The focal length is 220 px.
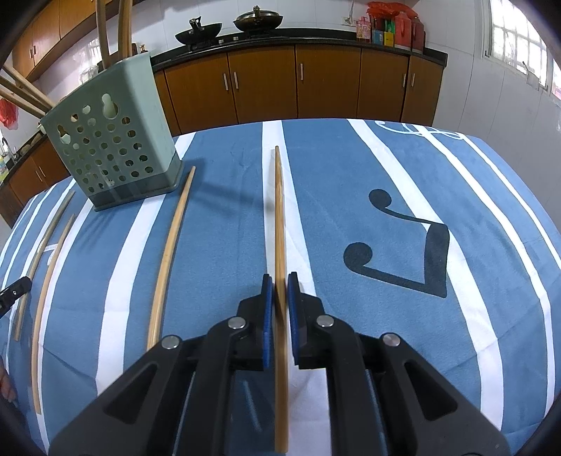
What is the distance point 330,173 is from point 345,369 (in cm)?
18.1

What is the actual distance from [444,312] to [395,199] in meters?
0.109

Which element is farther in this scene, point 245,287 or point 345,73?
point 345,73

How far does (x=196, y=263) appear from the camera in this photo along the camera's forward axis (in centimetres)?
14.4

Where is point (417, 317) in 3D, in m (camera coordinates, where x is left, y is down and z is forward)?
(-0.086, 0.055, 0.106)

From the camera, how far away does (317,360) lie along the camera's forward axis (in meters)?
0.067

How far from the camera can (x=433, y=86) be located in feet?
3.384

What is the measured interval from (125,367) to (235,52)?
130.8 centimetres

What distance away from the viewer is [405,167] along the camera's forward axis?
20.8 cm

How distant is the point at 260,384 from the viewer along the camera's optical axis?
0.301ft

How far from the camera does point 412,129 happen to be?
0.933 feet

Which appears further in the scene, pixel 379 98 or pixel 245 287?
pixel 379 98

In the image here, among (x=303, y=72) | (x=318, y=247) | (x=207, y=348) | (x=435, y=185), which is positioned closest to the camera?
(x=207, y=348)

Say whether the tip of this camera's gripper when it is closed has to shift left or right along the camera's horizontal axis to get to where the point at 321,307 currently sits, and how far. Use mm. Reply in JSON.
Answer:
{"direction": "right", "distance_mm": 18}

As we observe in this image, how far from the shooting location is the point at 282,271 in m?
0.133

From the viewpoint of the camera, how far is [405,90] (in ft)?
3.563

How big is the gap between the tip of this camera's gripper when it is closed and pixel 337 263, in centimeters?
4.0

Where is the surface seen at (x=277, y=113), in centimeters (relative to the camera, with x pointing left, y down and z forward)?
(1.0, -71.3, 119.8)

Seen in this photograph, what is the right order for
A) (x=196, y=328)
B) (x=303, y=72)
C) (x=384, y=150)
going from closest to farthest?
(x=196, y=328), (x=384, y=150), (x=303, y=72)

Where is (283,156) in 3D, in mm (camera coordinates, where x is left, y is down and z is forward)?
(-5, -78, 225)

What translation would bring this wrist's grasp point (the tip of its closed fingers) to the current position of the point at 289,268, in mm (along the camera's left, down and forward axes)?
(-5, -11, 8)

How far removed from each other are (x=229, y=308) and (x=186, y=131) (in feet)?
4.480

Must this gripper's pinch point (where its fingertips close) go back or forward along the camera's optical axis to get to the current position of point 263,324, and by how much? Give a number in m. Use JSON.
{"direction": "back", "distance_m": 0.050}

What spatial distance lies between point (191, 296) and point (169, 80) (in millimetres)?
1308

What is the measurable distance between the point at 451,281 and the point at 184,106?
1391 mm

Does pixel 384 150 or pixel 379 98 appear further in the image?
pixel 379 98

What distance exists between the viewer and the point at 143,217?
17.9 centimetres
